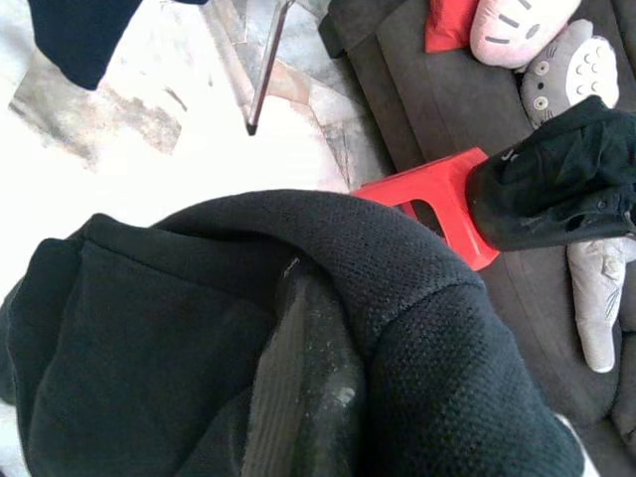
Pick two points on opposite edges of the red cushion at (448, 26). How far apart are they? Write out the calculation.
True size ~ 11.0 cm
Opposite edges: (425, 26), (470, 26)
Size in pixels = 470 - 425 = 45 px
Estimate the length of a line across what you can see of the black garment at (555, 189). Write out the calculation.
True size ~ 23.3 cm
Opposite edges: (547, 122), (562, 243)
Size in pixels = sqrt((562 - 547)**2 + (243 - 122)**2) = 122 px
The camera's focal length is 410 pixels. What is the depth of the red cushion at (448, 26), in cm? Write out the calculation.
Depth = focal length * true size / size in pixels = 410 * 11.0 / 45 = 100.2 cm
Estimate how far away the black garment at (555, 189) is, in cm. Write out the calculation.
Depth = focal length * true size / size in pixels = 410 * 23.3 / 122 = 78.3 cm
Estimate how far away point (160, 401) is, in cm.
12.2
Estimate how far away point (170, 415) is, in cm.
12.1
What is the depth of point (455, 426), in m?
0.055
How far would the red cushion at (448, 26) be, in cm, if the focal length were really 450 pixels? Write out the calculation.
Depth = focal length * true size / size in pixels = 450 * 11.0 / 45 = 110.0 cm
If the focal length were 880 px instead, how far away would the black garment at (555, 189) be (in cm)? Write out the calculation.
Depth = focal length * true size / size in pixels = 880 * 23.3 / 122 = 168.1 cm
